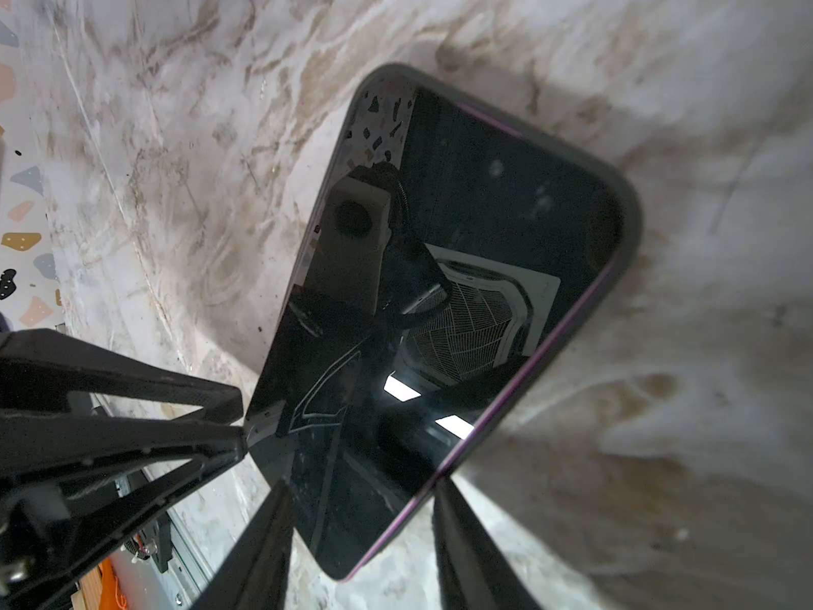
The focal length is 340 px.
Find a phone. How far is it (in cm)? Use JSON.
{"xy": [473, 232], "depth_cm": 8.0}
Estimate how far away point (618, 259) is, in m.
0.07
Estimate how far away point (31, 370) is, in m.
0.12
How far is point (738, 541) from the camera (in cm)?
6.5
